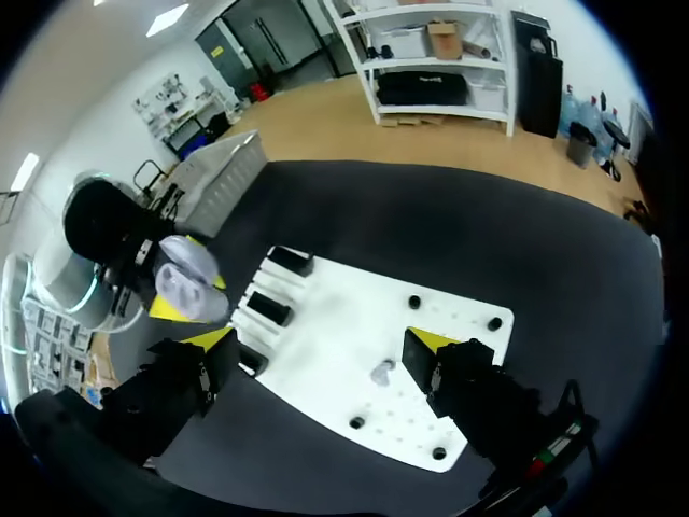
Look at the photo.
Camera-to-surface at (409, 117) range?
1596 millimeters
Let me know the depth of the surface at (340, 94).
2477 millimeters
Please report the distance between the lens and the surface at (200, 425).
204 millimeters
At what distance from the camera does the surface at (500, 134) appear?
1217 millimeters
What's the camera's distance to the surface at (153, 223)?
160 millimeters
